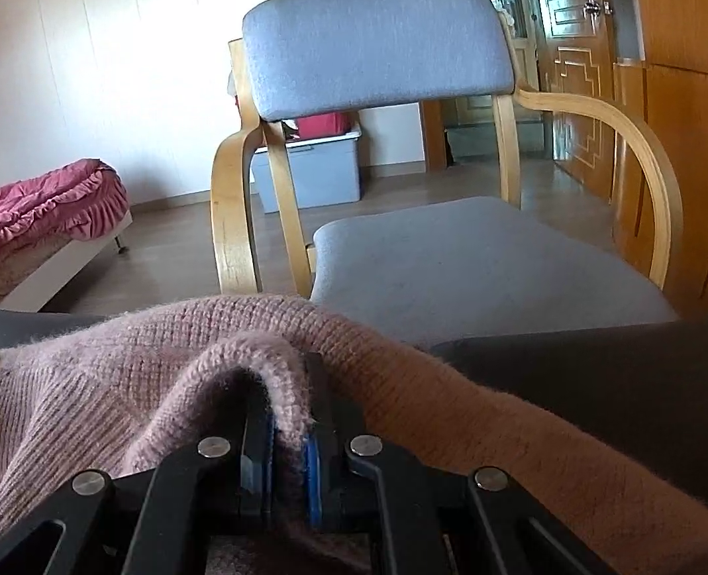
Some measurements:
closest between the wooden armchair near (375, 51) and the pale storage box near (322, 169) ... the wooden armchair
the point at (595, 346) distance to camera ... 0.8 ft
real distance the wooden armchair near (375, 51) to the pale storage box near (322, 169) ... 4.6 ft
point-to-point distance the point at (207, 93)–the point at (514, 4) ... 8.4 ft
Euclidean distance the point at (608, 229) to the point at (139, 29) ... 9.0 ft
